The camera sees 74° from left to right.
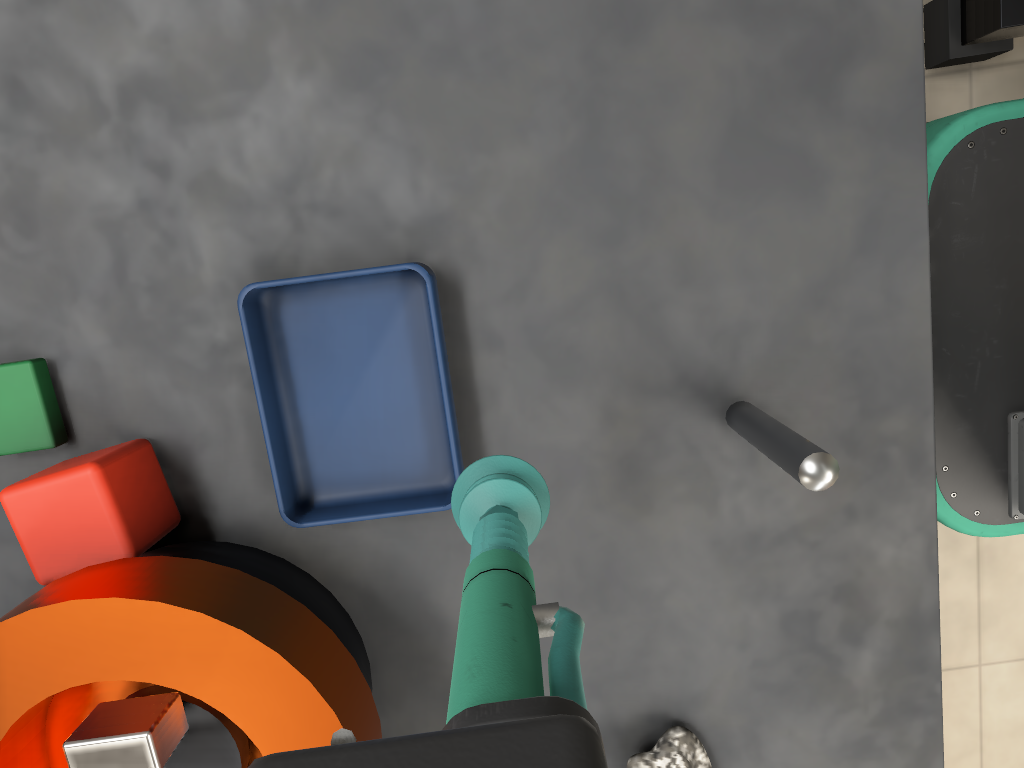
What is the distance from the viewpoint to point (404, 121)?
12.76 inches

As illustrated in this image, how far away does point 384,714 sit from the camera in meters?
0.385

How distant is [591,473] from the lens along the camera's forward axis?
0.359 meters

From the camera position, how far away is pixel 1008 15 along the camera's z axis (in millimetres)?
882

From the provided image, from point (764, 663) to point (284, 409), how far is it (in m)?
0.294

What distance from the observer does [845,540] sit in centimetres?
36.7

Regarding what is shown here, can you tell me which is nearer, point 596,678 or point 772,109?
point 772,109

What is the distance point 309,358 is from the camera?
341mm

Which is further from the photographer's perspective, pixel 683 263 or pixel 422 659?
pixel 422 659

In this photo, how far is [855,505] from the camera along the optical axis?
1.192 ft

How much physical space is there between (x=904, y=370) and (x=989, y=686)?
1.225 metres

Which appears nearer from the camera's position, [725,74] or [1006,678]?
[725,74]

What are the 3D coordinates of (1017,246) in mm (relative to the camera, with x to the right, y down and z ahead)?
(605, -164, 820)

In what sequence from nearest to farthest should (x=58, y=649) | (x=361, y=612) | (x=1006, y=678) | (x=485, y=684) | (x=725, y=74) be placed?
(x=485, y=684) → (x=58, y=649) → (x=725, y=74) → (x=361, y=612) → (x=1006, y=678)

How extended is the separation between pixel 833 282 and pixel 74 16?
38.0 cm

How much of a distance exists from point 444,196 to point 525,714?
0.874ft

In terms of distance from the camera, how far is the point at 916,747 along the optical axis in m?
0.392

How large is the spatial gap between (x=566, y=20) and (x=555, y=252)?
0.105 meters

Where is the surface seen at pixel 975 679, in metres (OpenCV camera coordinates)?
(0.828, 0.528, 1.225)

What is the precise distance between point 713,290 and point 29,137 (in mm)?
336

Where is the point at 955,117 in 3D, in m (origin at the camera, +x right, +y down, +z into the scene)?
(0.523, -0.314, 0.808)

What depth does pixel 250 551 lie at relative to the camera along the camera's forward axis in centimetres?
36.0

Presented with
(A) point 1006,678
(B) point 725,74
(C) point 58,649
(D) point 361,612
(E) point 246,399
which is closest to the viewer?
(C) point 58,649
